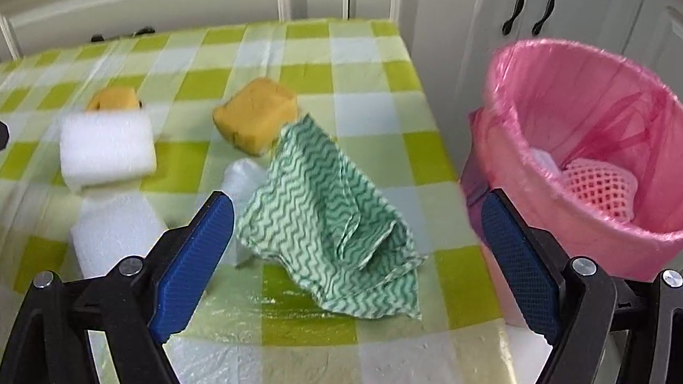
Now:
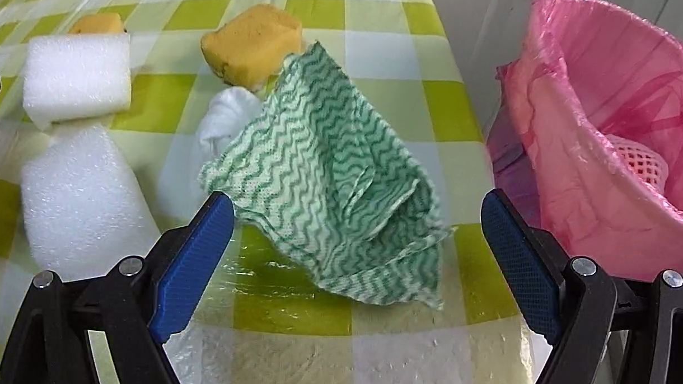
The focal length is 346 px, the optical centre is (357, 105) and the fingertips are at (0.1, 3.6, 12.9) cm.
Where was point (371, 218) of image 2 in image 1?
[360, 253]
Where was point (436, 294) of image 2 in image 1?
[415, 308]
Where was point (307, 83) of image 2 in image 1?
[301, 148]
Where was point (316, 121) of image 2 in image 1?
[309, 178]
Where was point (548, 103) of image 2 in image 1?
[502, 147]
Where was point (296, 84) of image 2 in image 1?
[292, 149]
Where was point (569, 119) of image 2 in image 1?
[517, 160]
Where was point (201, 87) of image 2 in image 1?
[215, 153]
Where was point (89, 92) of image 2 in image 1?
[120, 161]
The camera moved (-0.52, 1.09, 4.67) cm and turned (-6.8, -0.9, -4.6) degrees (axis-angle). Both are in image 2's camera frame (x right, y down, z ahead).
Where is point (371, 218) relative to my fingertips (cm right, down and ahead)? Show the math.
In image 1: (360, 253)
Lens distortion: too large to triangulate
Depth by eye ≈ 14.8 cm
Right of the camera ≈ 0.6 cm
Down from the camera ≈ 5.0 cm
From the fingertips = (right, down, depth) − fingertips = (0.6, 5.0, 14.8) − (0.1, 3.6, 12.9) = (0.5, 1.4, 1.9) cm
Would the fingertips close on that exact spot? no
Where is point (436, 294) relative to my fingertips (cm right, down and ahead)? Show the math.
In image 1: (415, 308)
Lens distortion: too large to triangulate
Depth by eye ≈ 14.5 cm
Right of the camera ≈ 3.8 cm
Down from the camera ≈ 9.0 cm
From the fingertips = (right, down, depth) − fingertips = (3.8, 9.0, 14.5) − (0.1, 3.6, 12.9) = (3.7, 5.4, 1.6) cm
Would the fingertips close on that exact spot? no
